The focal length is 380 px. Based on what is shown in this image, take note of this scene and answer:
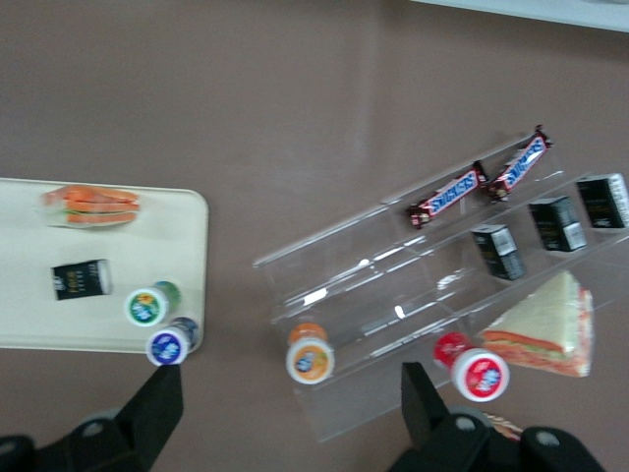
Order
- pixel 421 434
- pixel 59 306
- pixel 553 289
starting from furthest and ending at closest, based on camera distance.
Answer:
pixel 59 306, pixel 553 289, pixel 421 434

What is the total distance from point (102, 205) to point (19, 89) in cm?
24.4

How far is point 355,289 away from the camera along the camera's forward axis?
2.060 ft

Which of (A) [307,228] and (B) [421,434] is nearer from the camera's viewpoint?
(B) [421,434]

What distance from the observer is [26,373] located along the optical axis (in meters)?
0.603

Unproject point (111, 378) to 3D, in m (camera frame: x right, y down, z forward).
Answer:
(-0.338, 0.231, 0.611)

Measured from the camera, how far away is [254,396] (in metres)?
0.627

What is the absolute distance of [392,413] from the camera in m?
0.642

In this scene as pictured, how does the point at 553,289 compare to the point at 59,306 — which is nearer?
the point at 553,289

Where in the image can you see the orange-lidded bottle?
(311, 361)

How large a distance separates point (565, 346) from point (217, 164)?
0.524m

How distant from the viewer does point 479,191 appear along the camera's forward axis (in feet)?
2.065

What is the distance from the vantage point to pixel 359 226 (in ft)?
2.047

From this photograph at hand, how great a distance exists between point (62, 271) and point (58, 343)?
12.7cm

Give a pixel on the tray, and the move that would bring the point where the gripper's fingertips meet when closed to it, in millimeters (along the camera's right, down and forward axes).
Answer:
(177, 237), offset (-217, -52, 452)

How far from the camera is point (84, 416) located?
0.611m

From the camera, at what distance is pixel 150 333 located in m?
0.611

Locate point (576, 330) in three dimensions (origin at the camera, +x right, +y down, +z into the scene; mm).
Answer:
(284, 104, 414)

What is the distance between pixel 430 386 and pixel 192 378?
58.9cm
